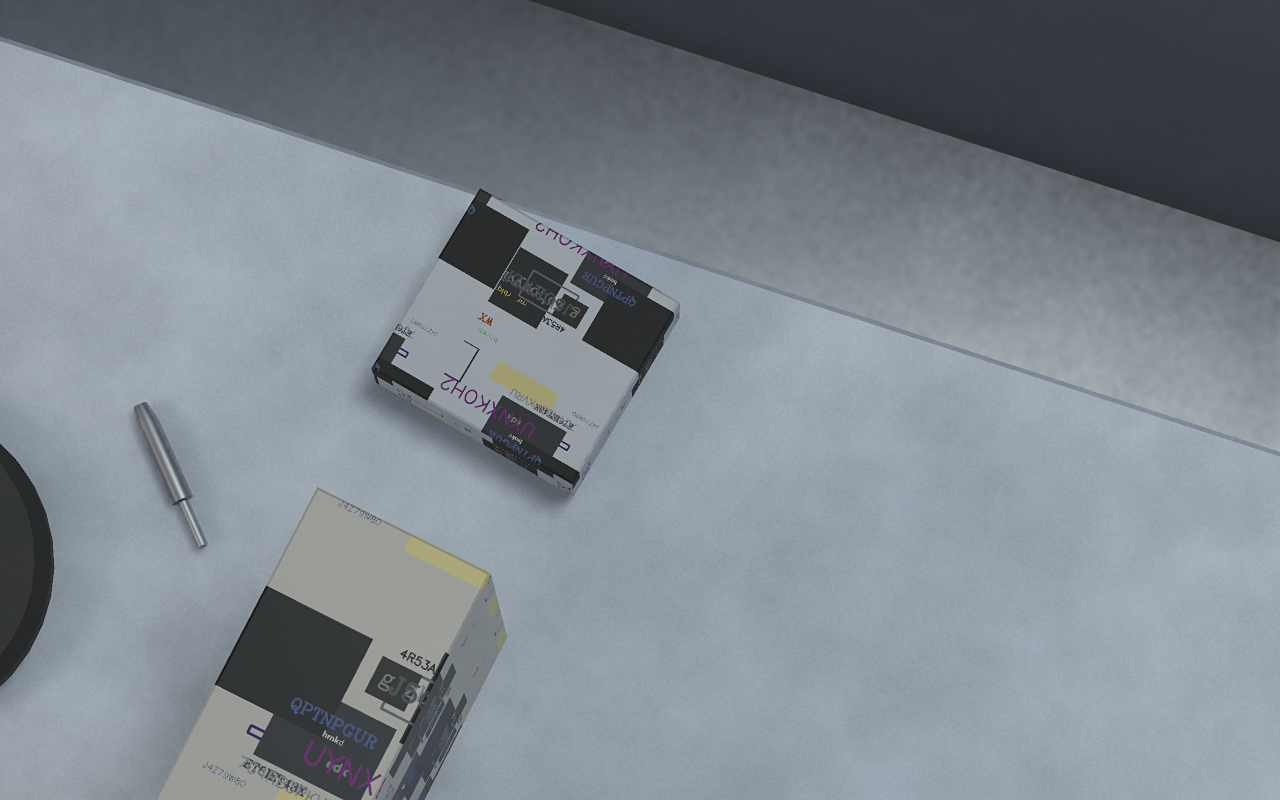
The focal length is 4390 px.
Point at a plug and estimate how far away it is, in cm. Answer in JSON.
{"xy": [168, 468], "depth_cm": 150.9}
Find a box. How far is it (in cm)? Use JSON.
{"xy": [526, 342], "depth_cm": 149.4}
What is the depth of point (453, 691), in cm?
140.9
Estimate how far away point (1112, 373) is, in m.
2.29
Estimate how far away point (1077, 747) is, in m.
1.50
